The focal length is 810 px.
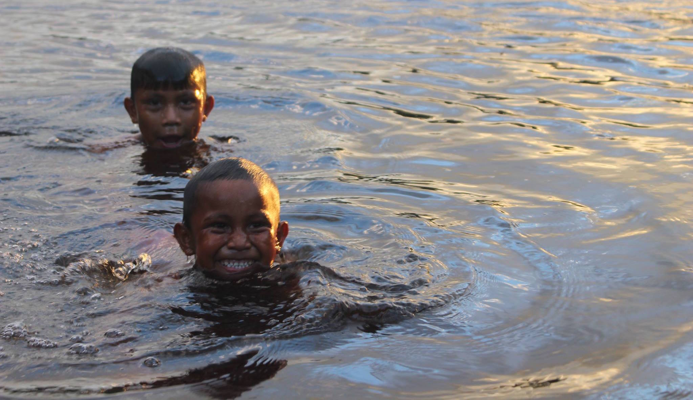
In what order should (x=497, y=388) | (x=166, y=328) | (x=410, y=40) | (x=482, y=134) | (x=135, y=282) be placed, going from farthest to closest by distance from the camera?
(x=410, y=40) > (x=482, y=134) > (x=135, y=282) > (x=166, y=328) > (x=497, y=388)

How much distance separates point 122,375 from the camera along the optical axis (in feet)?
9.66

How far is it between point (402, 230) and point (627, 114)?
3577mm

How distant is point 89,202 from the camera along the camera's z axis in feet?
17.4

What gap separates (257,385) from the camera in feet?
9.38

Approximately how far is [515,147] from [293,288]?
307cm

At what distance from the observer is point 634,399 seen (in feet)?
8.98

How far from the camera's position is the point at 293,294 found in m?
3.73

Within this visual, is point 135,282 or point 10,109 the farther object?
point 10,109

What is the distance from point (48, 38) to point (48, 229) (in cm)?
737

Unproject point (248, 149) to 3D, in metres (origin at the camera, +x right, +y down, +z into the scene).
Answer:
(-0.79, -0.40, 6.49)

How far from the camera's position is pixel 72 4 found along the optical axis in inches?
566

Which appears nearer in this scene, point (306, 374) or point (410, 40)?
point (306, 374)

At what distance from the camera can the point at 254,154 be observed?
20.8 feet

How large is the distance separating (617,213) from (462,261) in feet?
4.12

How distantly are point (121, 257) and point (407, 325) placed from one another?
6.09ft

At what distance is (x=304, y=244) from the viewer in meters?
4.44

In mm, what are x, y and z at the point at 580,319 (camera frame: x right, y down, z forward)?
(979, 500, 3381)

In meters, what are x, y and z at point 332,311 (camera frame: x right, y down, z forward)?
(-0.06, 0.47, 3.44)

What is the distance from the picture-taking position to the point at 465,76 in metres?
8.93

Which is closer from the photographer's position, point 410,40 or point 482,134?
point 482,134

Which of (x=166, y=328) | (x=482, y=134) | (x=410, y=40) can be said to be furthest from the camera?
(x=410, y=40)

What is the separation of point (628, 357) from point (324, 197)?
2.60 m
